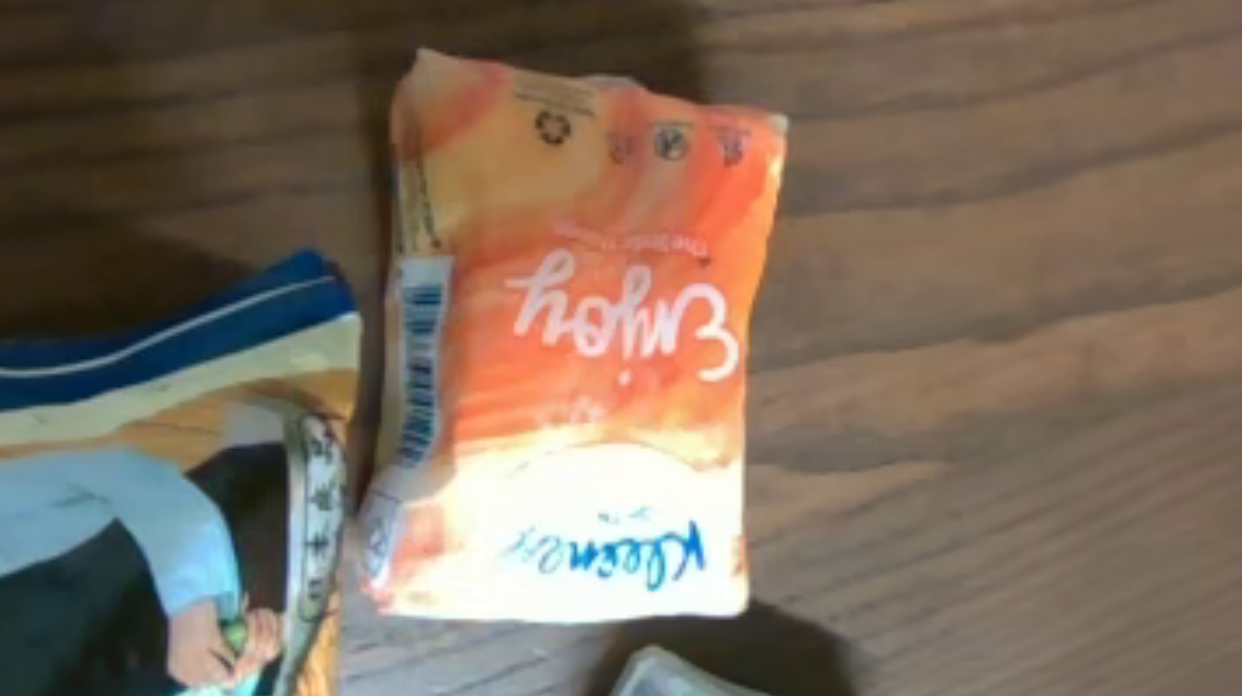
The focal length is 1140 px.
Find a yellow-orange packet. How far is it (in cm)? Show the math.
Location: (586, 190)
Opposite edges: (548, 621), (592, 81)
Span in pixels = √((592 − 548)² + (621 − 81)²) = 542 px
Real span ≈ 6.9 cm
Distance from the camera = focal length × real span ÷ span in pixels = 1140 × 6.9 ÷ 542 = 14.5 cm
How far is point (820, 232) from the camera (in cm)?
18.9
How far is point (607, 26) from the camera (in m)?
0.171
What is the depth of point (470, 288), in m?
0.138
